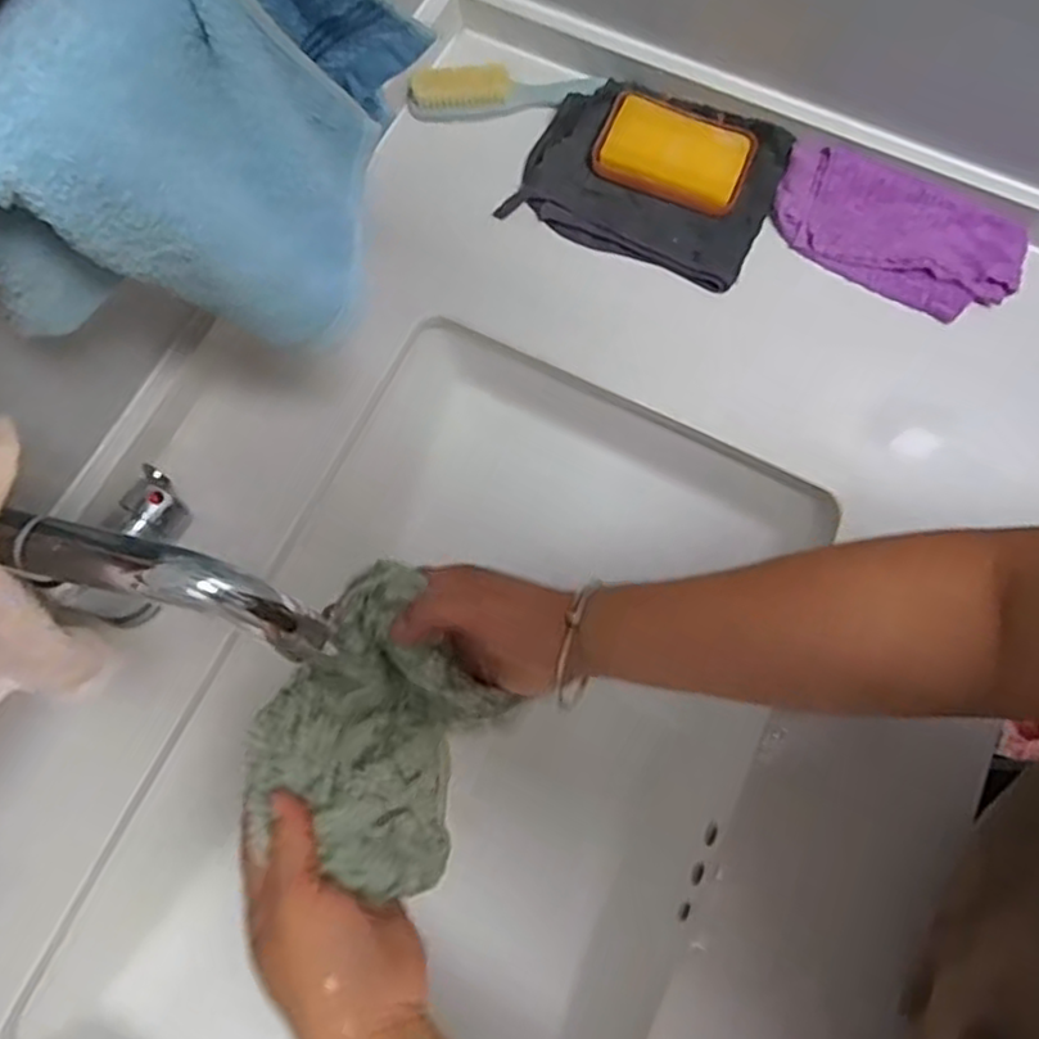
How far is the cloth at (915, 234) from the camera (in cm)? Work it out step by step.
Edge pixels: (779, 183), (1018, 286)
Actual size ≈ 19.7 cm
Apparent size = √((1018 − 779)² + (286 − 183)²) = 260 px
Focal length ≈ 840 px
Depth = focal length × actual size / apparent size = 840 × 19.7 / 260 = 63.6 cm
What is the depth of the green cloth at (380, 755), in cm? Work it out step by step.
Edge pixels: (401, 564), (261, 849)
Actual size ≈ 17.1 cm
Apparent size = √((401 − 261)² + (849 − 564)²) = 318 px
Depth = focal length × actual size / apparent size = 840 × 17.1 / 318 = 45.2 cm
